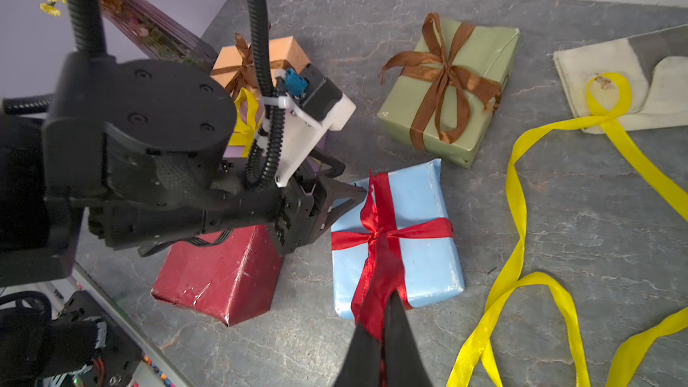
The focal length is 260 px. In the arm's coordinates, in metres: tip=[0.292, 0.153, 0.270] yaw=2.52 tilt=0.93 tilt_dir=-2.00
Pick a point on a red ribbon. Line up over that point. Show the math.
Red ribbon: pixel (382, 228)
Going straight down, the gripper lands at: (427, 295)
Gap right in the picture ≈ -0.043 m
Gap up in the picture ≈ 0.060 m
Picture right, in the arm's axes = (cos(yaw), sin(yaw)) = (cos(2.52), sin(2.52)) = (-0.813, 0.582)
Picture up, in the arm's axes = (-sin(yaw), cos(yaw)) = (-0.582, -0.813)
Move = gap right × picture right + gap up × picture up = -0.043 × (-0.813, 0.582) + 0.060 × (-0.582, -0.813) = (0.000, -0.074) m
Target = tip + move = (0.292, 0.153) + (0.000, -0.074) = (0.292, 0.079) m
Distance to move = √(0.000² + (-0.074)²) = 0.074 m
Lined up already (within 0.02 m)? 0.074 ≥ 0.02, so no
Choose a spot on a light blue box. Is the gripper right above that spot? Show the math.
Light blue box: pixel (425, 265)
Going straight down, the gripper lands at: (427, 295)
Gap right in the picture ≈ -0.001 m
Gap up in the picture ≈ 0.025 m
Picture right, in the arm's axes = (cos(yaw), sin(yaw)) = (cos(2.52), sin(2.52)) = (-0.813, 0.582)
Picture up, in the arm's axes = (-sin(yaw), cos(yaw)) = (-0.582, -0.813)
Move = gap right × picture right + gap up × picture up = -0.001 × (-0.813, 0.582) + 0.025 × (-0.582, -0.813) = (-0.014, -0.021) m
Target = tip + move = (0.292, 0.153) + (-0.014, -0.021) = (0.278, 0.132) m
Distance to move = √((-0.014)² + (-0.021)²) = 0.025 m
Lined up (within 0.02 m)? 0.025 ≥ 0.02, so no
